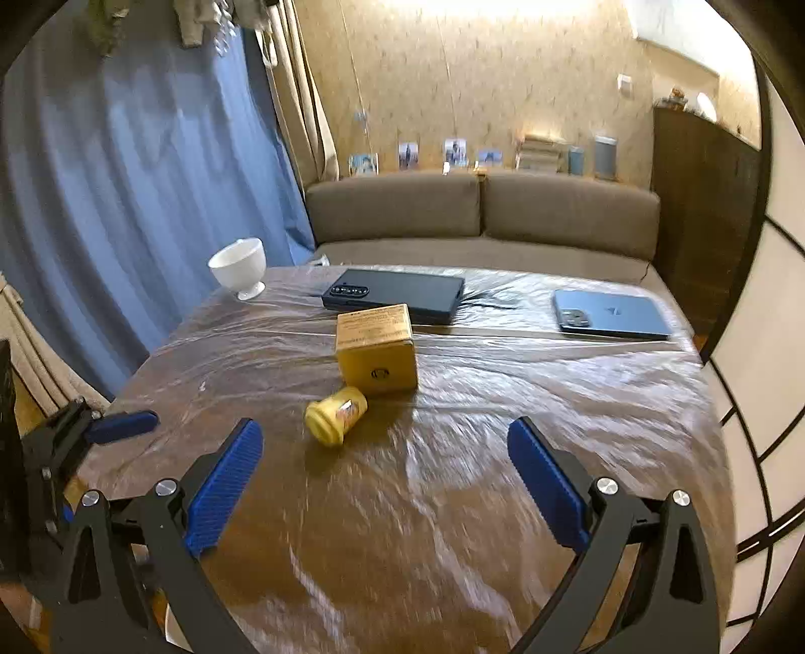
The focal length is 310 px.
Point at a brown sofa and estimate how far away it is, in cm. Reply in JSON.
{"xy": [482, 216], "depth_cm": 136.0}
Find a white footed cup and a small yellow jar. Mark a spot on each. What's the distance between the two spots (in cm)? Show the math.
White footed cup: pixel (239, 266), depth ≈ 36.2 cm
Small yellow jar: pixel (335, 414), depth ≈ 20.5 cm
Offset across the image ≈ 21.6 cm
Depth offset = 36.2 − 20.5 = 15.7 cm
Distance = √(offset across the image² + depth offset²) = √(21.6² + 15.7²) = 26.7 cm
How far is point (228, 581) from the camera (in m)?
0.139
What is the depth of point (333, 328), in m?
0.322
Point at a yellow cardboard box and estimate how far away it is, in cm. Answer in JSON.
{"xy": [378, 352], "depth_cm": 21.8}
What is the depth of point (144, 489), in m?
0.193
